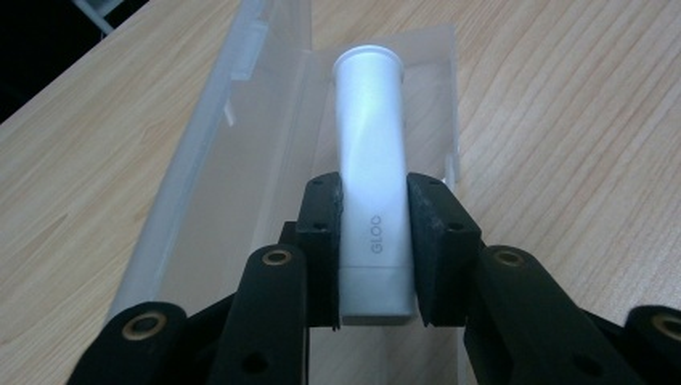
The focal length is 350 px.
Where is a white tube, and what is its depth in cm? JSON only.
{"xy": [370, 153], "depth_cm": 10.1}
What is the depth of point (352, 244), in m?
0.09
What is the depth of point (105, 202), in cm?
21.2
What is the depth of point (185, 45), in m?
0.28
